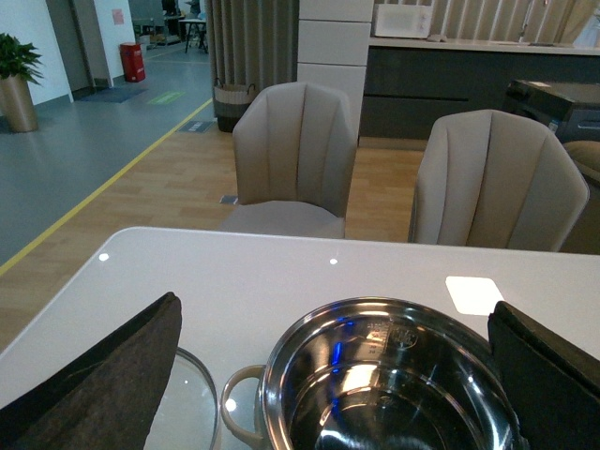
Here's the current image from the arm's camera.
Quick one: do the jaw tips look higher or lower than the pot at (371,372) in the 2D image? higher
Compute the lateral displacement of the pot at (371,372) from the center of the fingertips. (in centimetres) right 7.4 cm
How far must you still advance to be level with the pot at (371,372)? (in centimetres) 21.1 cm
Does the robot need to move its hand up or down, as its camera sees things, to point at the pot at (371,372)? down
